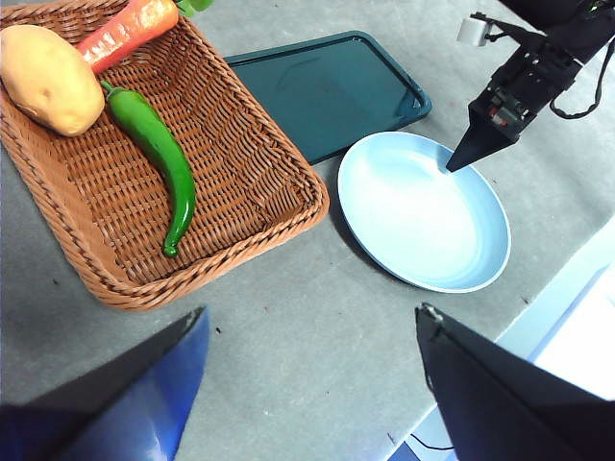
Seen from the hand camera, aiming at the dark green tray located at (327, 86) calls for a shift up.
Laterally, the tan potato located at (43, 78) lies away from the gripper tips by 20.4 cm to the left.
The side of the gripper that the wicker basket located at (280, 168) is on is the left.
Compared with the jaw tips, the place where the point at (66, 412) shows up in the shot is lower.
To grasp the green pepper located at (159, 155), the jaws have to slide left.
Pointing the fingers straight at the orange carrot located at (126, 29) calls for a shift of 16.8 cm to the left and 10.4 cm up.
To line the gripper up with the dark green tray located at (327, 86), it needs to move 1.5 cm to the right.
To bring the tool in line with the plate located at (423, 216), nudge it right.
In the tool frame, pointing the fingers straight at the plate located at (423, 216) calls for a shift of 11.7 cm to the right and 7.9 cm down.
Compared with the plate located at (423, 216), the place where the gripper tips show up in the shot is lower.
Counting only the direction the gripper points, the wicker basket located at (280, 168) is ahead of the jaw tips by 26.4 cm.
